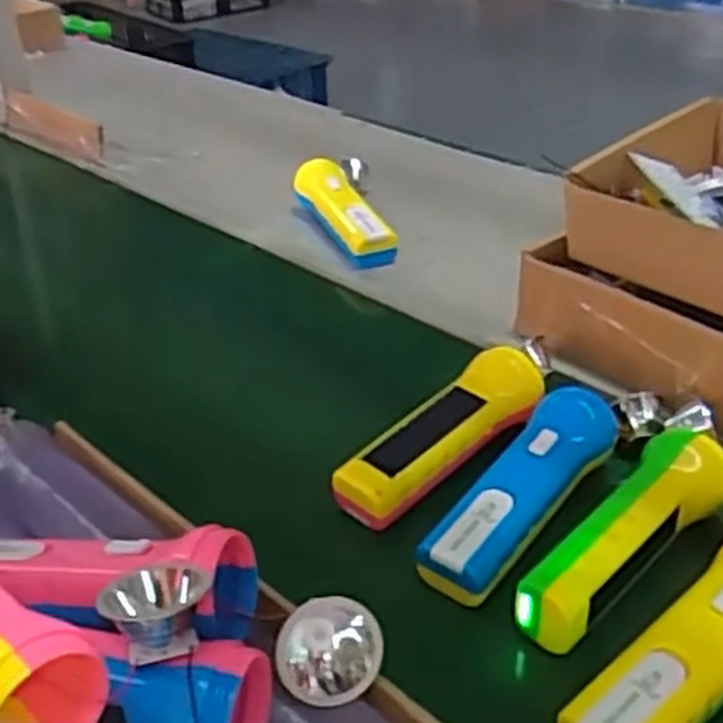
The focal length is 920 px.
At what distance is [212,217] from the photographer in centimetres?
95.2

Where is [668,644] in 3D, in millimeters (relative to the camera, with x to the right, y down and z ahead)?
(143, 131, 445)

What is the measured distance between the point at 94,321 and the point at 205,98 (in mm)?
390

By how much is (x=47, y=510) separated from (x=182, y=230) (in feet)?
1.722

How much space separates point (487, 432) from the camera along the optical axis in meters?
0.600

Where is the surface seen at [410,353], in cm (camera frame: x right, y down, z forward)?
(4.3, -0.9, 82.6)

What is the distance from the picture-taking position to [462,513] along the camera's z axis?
519 mm

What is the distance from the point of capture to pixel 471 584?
0.500 m

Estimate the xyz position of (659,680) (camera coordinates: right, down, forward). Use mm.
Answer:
(134, 143, 429)

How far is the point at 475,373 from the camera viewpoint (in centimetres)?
63.1

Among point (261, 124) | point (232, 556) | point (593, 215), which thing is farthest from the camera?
point (261, 124)

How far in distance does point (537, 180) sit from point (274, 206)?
27.9cm

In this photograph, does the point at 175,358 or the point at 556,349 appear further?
the point at 175,358

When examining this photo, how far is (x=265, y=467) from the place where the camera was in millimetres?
966

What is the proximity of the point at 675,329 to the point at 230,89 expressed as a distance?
0.893 m

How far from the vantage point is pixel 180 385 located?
1.049 m

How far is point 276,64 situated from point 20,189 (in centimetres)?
137.1

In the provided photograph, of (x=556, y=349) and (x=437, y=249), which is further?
(x=437, y=249)

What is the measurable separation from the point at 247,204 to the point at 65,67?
2.341 ft

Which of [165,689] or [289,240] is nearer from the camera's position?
[165,689]

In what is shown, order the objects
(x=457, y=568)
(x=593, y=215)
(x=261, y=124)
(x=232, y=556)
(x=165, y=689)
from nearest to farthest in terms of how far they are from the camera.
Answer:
(x=165, y=689) < (x=232, y=556) < (x=457, y=568) < (x=593, y=215) < (x=261, y=124)

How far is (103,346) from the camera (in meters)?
1.115

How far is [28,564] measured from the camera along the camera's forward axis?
42.6 centimetres
